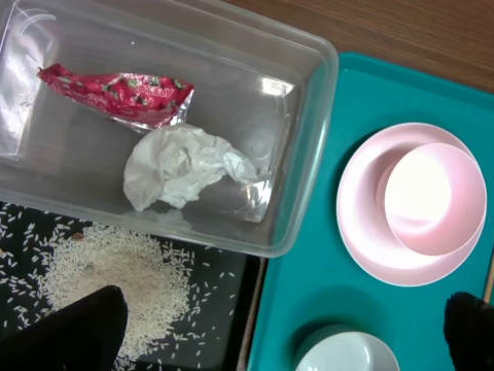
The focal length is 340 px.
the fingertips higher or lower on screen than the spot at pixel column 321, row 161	lower
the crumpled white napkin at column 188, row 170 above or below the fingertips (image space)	above
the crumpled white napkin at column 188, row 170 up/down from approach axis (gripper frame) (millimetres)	down: 56
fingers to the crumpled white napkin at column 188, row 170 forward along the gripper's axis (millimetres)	224
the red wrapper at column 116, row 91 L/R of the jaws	left
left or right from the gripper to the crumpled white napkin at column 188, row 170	left
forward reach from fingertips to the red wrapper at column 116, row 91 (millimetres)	249
